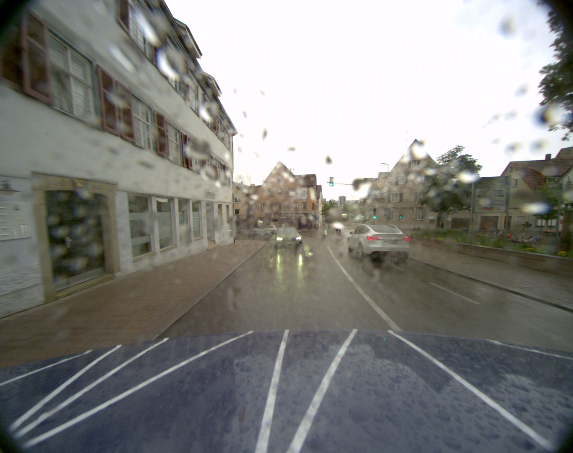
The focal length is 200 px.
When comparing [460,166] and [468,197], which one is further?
[468,197]

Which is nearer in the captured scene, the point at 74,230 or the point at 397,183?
the point at 74,230

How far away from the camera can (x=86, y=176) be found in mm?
4679

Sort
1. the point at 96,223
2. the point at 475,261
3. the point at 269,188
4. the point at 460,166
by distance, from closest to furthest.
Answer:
the point at 96,223
the point at 475,261
the point at 460,166
the point at 269,188

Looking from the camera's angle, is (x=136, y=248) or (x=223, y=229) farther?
(x=223, y=229)

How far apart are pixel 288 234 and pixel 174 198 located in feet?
26.1

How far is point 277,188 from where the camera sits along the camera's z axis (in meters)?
42.8

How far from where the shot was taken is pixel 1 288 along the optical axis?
3.27m

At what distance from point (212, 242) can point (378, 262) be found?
1045 centimetres

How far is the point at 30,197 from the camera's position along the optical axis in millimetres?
3685

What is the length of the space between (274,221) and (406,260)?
42.9 m

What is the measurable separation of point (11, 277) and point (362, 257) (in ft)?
30.5

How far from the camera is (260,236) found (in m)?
25.1

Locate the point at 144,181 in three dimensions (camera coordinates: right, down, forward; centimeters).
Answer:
(-472, -154, 661)

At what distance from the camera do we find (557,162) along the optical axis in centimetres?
3244

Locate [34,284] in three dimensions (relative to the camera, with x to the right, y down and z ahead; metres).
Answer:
(-4.65, 1.03, 3.69)

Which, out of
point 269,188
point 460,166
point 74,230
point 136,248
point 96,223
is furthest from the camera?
point 269,188

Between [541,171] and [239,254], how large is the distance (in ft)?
157

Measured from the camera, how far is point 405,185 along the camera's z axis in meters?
35.8

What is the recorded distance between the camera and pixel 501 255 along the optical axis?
742 cm

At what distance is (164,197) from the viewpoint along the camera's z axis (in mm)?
7687

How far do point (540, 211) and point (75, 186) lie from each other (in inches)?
1342

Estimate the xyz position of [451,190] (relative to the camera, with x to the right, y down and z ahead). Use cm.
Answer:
(1262, -295, 1545)
